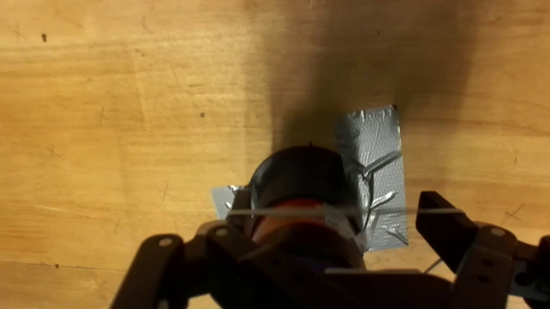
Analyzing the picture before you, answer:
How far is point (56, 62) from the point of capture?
0.867 ft

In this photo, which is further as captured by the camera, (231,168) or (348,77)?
(231,168)

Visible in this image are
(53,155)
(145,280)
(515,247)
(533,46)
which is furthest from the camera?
(53,155)

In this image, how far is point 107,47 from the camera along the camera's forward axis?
25.4 centimetres

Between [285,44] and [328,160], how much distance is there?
0.095 metres

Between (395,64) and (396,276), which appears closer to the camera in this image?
(396,276)

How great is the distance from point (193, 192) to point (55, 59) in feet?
0.524

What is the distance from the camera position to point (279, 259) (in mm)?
92

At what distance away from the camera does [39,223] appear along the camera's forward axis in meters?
0.328

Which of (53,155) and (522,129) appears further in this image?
(53,155)

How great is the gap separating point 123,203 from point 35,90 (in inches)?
4.91

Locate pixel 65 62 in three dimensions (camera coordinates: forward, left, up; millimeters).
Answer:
(264, 177, 78)

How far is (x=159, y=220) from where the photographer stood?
30.6cm

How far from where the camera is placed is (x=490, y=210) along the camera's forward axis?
0.259m

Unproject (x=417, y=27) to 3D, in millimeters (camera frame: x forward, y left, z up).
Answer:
(221, -98, 90)

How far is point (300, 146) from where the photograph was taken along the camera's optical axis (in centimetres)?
26.1

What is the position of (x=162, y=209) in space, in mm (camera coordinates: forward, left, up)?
(302, 110, -51)

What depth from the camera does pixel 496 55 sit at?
221 millimetres

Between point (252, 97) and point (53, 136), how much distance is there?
0.190 meters

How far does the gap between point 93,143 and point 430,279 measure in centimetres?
29.1

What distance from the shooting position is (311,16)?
0.228m

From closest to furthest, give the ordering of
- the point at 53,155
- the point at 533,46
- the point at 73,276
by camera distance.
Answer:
the point at 533,46 → the point at 53,155 → the point at 73,276

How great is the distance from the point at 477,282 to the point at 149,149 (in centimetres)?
26.2
